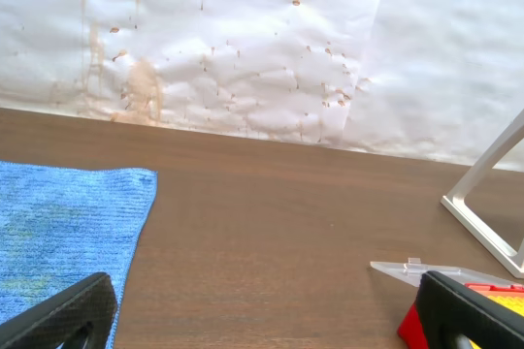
**Looking at the image, how far left or right of the fingertips is the blue cloth at (49, 219)?**
It's 24.4 centimeters left.

**How far ahead of the fingertips is the blue cloth at (49, 219), measured along the gripper's pointing direction?**
20.2 centimeters in the pointing direction.

